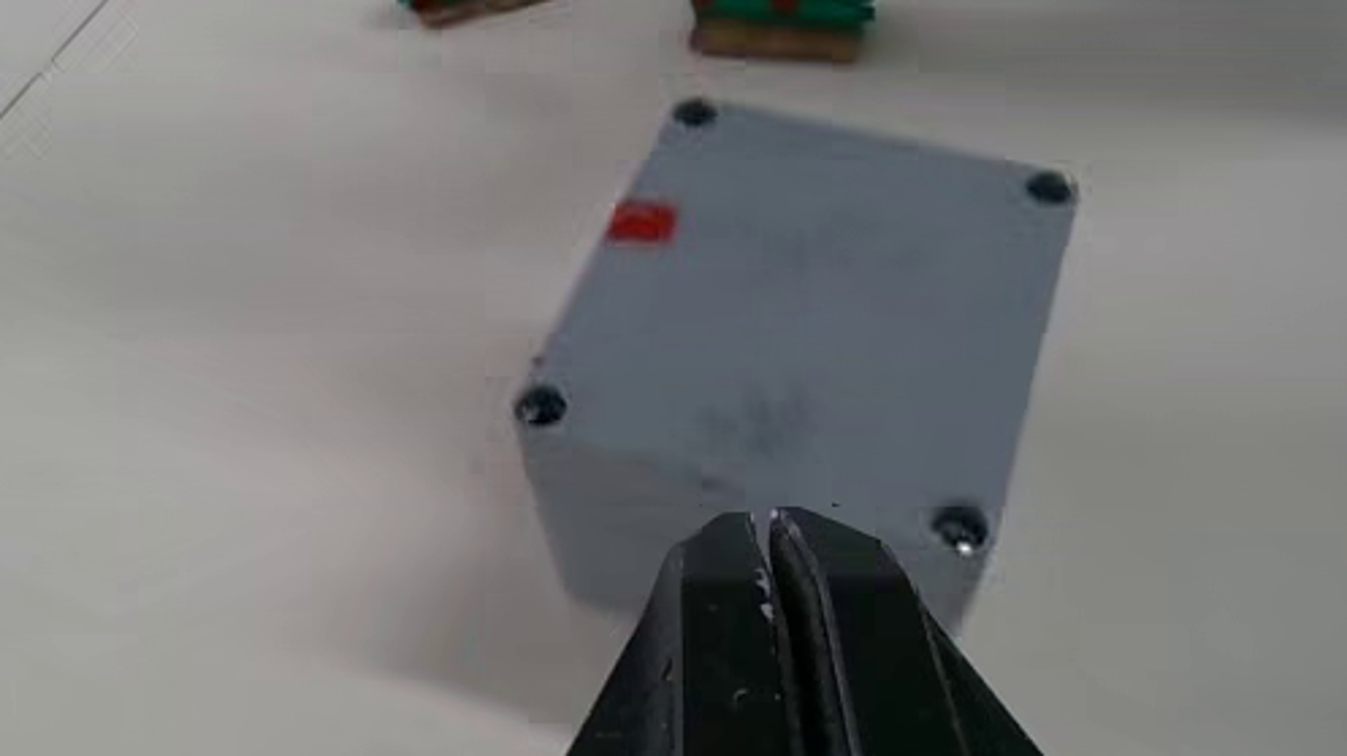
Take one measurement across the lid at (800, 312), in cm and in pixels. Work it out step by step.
Physical size ≈ 7.0 cm
Endpoints: (593, 261), (1030, 369)
Apparent size = √((1030 - 593)² + (369 - 261)²) = 450 px
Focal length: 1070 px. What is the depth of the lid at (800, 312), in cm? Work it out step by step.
Depth = focal length × physical size / apparent size = 1070 × 7.0 / 450 = 16.6 cm
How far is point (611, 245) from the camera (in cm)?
17.4
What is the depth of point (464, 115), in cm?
28.2
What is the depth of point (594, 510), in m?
0.169
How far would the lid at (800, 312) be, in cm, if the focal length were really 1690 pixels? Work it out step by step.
Depth = focal length × physical size / apparent size = 1690 × 7.0 / 450 = 26.3 cm
